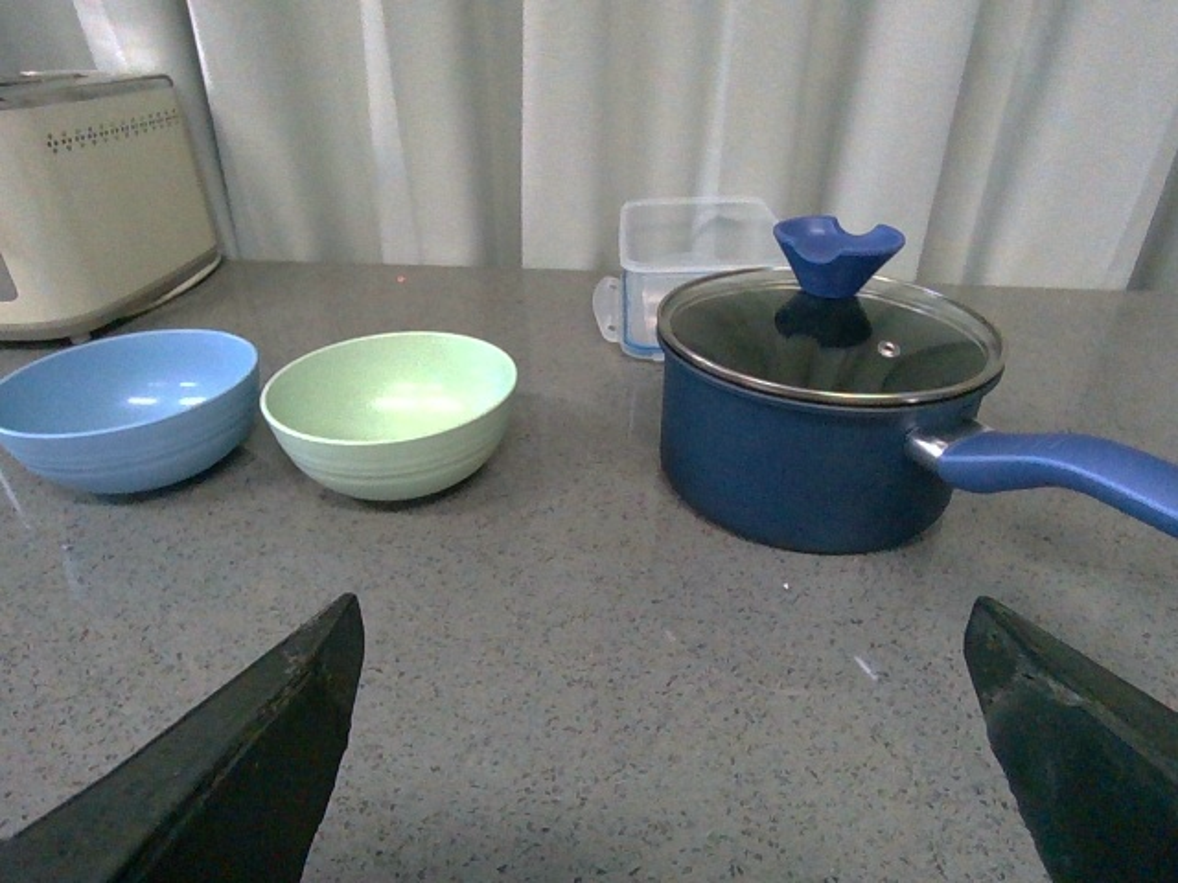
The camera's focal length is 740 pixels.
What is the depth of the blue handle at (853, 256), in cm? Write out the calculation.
Physical size ≈ 4.7 cm
Edge pixels: (786, 256), (891, 256)
Size in the image = 891 - 786 = 105 px
Distance = focal length × physical size / size in the image = 740 × 4.7 / 105 = 33.1 cm
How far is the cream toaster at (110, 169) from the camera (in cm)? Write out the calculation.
Physical size ≈ 19.7 cm
Edge pixels: (110, 76), (110, 321)
Size in the image = 321 - 76 = 245 px
Distance = focal length × physical size / size in the image = 740 × 19.7 / 245 = 59.5 cm
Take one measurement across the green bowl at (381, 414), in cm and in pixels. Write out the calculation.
Physical size ≈ 12.1 cm
Edge pixels: (264, 415), (507, 415)
Size in the image = 507 - 264 = 243 px
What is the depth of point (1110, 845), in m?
0.08
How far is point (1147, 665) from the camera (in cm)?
29.3
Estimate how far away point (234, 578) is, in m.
0.34
